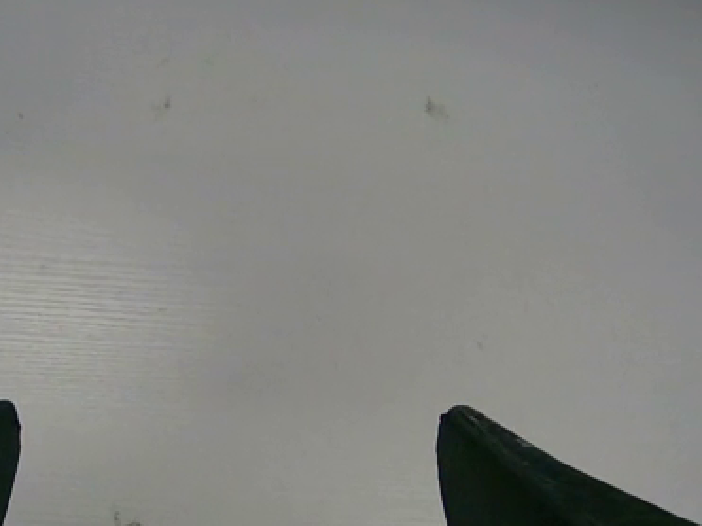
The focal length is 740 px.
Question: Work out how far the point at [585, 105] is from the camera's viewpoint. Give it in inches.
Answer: Approximately 23.8in.

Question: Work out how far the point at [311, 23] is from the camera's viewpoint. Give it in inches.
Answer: Approximately 22.0in.

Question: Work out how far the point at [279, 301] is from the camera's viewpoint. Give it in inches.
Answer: Approximately 18.5in.

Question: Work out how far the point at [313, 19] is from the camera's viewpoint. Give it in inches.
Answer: Approximately 22.0in.

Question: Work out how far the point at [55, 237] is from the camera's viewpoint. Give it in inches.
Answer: Approximately 17.4in.

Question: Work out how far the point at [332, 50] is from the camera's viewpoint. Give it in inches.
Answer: Approximately 21.8in.

